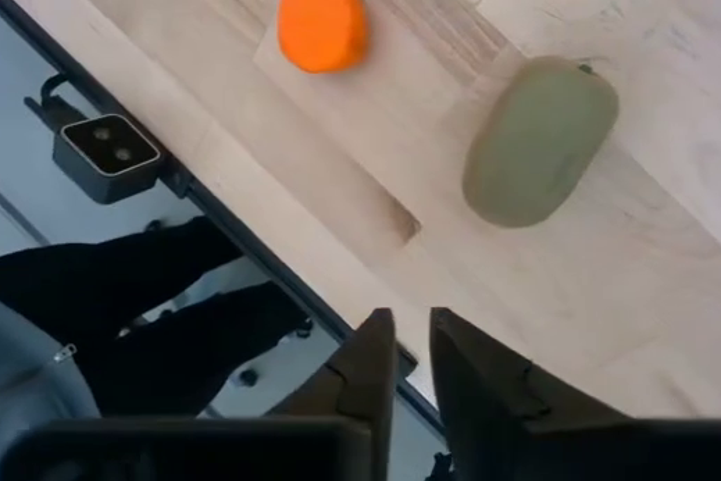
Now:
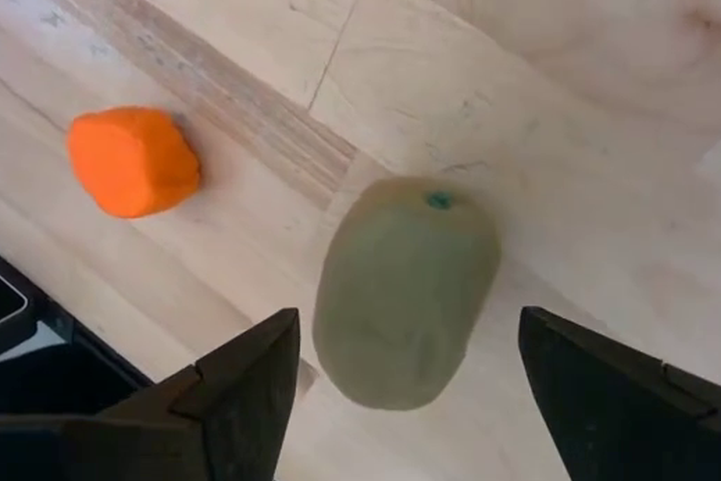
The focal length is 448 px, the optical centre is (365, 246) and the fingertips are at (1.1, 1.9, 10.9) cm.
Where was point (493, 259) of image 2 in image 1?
[612, 120]
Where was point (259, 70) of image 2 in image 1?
out of view
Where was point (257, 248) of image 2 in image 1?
[398, 116]
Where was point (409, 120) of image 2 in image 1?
[554, 20]
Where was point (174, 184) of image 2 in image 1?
[357, 48]
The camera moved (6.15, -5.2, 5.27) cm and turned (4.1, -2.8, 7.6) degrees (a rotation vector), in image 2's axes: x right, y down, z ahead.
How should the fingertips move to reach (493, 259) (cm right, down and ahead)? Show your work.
Same point in image 1: (612, 120)
Lens distortion: small
With the camera's turn undone = (612, 120) rotated by (-4.1, 2.8, -7.6) degrees = (619, 118)
Shift in y = 118 - 259 = -141 px
Pixels from centre = 118 - 246 = -128 px
Depth = (focal length × move down - pixels from centre × move ahead) / shift = (448 × (-5.2) - (-128) × 5.27) / (-141) = (-2329.6 - (-674.56)) / (-141) = -1655.04 / (-141) = 11.7 cm
Right of the camera = (x - centre x) × depth / focal length = (493 - 365) × 11.7 / 448 = 3.3 cm
Down from the camera = (y - centre y) × depth / focal length = (259 - 246) × 11.7 / 448 = 0.3 cm
Offset = (right, down, depth) - fingertips = (3.3, 0.3, 11.7) - (1.1, 1.9, 10.9) = (2.2, -1.6, 0.8) cm
Between the fingers? maybe
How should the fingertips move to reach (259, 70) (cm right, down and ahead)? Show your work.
Same point in image 1: out of view, so can't triangulate
Depth ≈ 14.3 cm
Right of the camera = (x - centre x) × depth / focal length = (259 - 365) × 14.3 / 448 = -3.4 cm
Down from the camera = (y - centre y) × depth / focal length = (70 - 246) × 14.3 / 448 = -5.6 cm
Offset = (right, down, depth) - fingertips = (-3.4, -5.6, 14.3) - (1.1, 1.9, 10.9) = (-4.5, -7.5, 3.4) cm
Between the fingers? no
